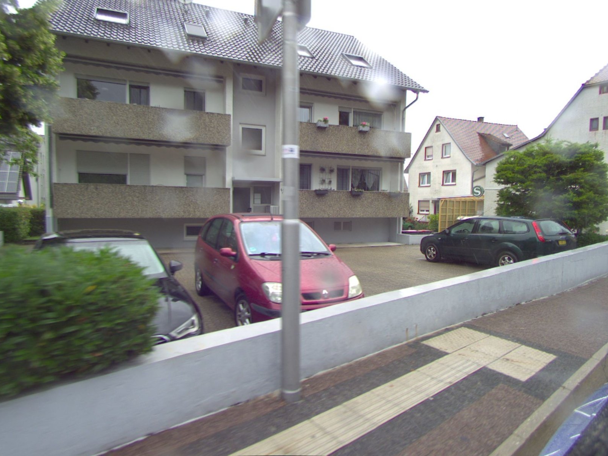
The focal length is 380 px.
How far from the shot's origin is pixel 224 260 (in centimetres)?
575

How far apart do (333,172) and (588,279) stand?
11594 millimetres

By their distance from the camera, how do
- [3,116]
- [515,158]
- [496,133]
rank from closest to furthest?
[3,116], [515,158], [496,133]

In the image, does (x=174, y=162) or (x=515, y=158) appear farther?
(x=174, y=162)

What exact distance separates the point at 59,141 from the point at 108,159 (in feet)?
5.75

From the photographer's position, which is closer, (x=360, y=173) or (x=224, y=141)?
(x=224, y=141)

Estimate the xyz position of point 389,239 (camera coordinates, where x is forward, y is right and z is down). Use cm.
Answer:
(1990, 441, 59)

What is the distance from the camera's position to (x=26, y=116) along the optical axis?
26.5 feet

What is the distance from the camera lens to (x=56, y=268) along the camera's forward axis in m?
4.86

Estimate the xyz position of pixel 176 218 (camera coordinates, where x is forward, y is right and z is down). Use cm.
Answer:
(1540, -532, -38)

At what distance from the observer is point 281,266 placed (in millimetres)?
4936

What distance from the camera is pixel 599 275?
8950 mm

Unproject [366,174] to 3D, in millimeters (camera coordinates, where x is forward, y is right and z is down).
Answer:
(19608, 3197, -2637)

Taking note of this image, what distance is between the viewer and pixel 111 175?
14.4 meters

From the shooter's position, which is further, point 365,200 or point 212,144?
point 365,200

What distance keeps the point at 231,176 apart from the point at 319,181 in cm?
447

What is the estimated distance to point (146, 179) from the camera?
48.8ft

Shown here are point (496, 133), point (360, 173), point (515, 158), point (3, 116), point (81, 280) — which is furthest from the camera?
point (496, 133)

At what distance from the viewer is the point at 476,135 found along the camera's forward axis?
37.2 metres

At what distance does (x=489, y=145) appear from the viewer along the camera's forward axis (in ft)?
120

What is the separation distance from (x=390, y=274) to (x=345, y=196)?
24.3ft

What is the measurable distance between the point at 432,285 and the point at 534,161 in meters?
5.70

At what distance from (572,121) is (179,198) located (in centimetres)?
2356
